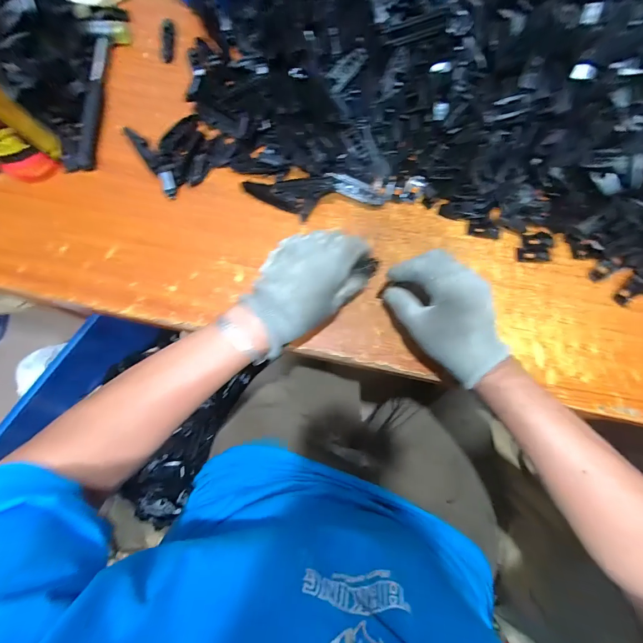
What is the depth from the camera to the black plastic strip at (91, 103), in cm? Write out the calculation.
Edge pixels: (96, 38), (78, 171)
Actual span across the line of sight ~ 18.2 cm
Apparent span = sqrt((96 - 78)**2 + (171 - 38)**2) = 134 px
Focal length ~ 320 px
Depth = focal length * actual span / apparent span = 320 * 18.2 / 134 = 43.5 cm
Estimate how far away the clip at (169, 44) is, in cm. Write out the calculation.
Edge pixels: (168, 19), (168, 63)
Actual span across the line of sight ~ 6.7 cm
Apparent span = 63 - 19 = 44 px
Depth = focal length * actual span / apparent span = 320 * 6.7 / 44 = 48.7 cm
